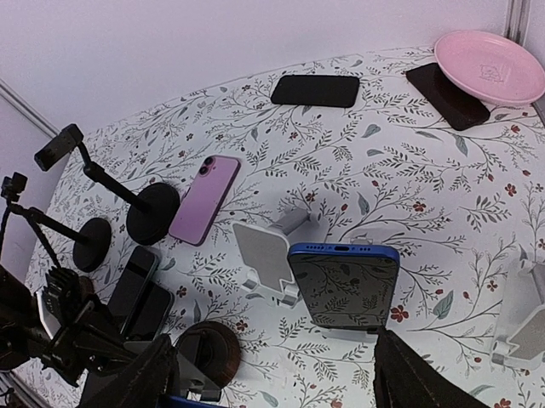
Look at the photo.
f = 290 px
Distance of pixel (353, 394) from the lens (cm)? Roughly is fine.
about 24 cm
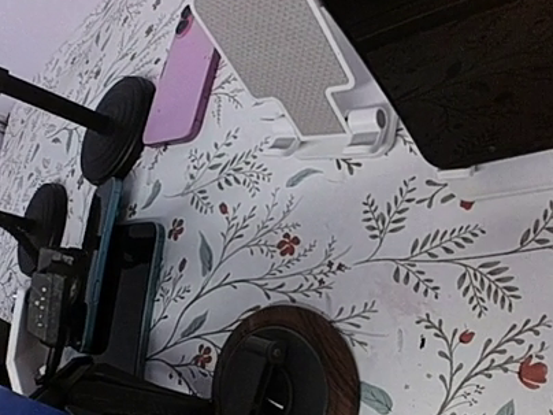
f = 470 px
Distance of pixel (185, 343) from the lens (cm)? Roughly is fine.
about 29 cm
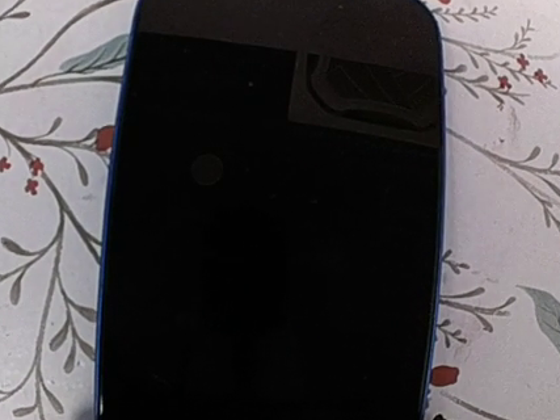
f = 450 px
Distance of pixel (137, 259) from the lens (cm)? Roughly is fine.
about 9 cm
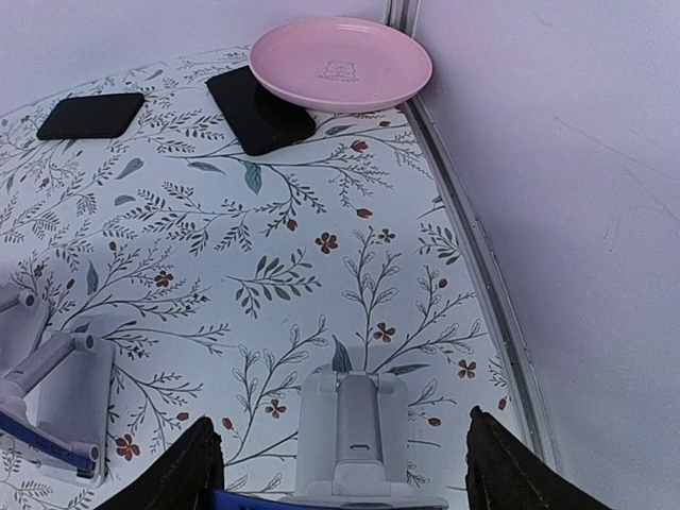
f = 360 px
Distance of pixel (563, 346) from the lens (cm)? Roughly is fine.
about 22 cm
